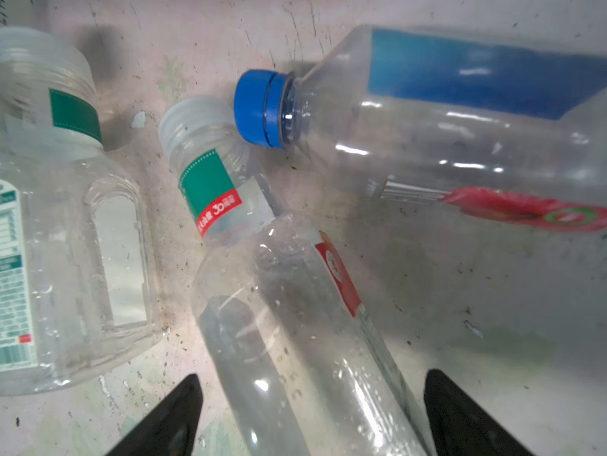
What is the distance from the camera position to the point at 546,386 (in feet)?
0.405

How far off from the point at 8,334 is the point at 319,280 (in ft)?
0.442

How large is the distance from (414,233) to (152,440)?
13.2 centimetres

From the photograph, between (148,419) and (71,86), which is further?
(71,86)

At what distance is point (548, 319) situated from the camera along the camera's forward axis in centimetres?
12.4

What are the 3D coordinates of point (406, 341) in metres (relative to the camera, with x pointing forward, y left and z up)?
(0.137, -0.057, -0.058)

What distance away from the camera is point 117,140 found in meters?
0.173

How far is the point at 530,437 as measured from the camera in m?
0.124

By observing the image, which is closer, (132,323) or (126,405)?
(132,323)

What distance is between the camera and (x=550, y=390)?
123 mm

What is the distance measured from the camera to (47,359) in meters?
0.109

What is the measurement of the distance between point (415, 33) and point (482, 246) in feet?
0.360

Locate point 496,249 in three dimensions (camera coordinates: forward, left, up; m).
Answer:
(0.129, -0.099, -0.011)

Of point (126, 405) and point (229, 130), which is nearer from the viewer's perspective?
point (229, 130)

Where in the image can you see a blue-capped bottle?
(472, 130)

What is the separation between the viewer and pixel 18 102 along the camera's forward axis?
0.435 ft

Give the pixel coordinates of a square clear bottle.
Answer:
[51, 257]

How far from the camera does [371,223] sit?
0.141 metres

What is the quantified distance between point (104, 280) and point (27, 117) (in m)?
0.083
